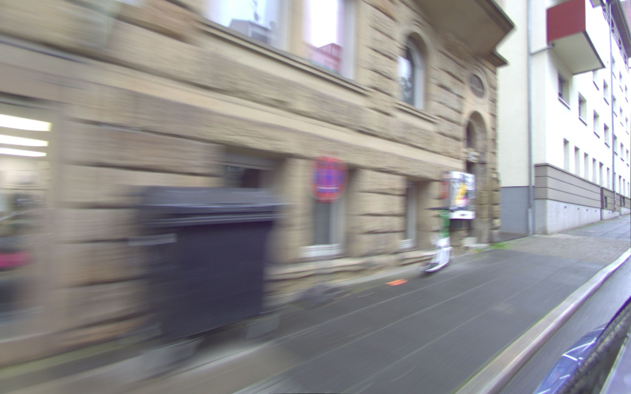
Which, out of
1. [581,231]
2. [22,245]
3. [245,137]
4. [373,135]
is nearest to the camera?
[22,245]

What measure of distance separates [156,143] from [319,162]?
1.88 meters

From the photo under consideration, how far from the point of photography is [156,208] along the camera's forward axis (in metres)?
2.38

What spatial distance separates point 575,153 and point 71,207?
1909 cm

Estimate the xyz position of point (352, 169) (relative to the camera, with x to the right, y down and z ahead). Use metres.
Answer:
(0.73, -0.41, 5.81)

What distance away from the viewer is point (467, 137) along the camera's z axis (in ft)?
30.7

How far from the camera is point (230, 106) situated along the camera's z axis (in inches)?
159

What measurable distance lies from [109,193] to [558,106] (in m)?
16.3

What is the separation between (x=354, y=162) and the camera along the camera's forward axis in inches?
214

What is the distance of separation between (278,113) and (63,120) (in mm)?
2427

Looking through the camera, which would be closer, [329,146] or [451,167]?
[329,146]

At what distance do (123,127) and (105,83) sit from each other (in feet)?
1.42

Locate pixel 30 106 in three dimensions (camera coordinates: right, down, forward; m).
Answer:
(-2.48, -0.73, 2.87)

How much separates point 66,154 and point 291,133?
2553 millimetres

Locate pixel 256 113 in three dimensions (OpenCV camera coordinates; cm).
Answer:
(-71, -100, 425)

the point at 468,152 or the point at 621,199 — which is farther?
the point at 621,199

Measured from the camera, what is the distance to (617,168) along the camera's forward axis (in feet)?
75.3

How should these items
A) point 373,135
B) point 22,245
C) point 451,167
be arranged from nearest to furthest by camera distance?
point 22,245 < point 373,135 < point 451,167

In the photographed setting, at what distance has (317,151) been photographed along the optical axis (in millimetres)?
4709

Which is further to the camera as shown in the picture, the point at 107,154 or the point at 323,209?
the point at 323,209

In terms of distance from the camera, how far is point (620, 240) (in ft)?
35.3

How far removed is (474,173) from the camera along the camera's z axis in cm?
763

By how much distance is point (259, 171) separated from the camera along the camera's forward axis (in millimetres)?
5265
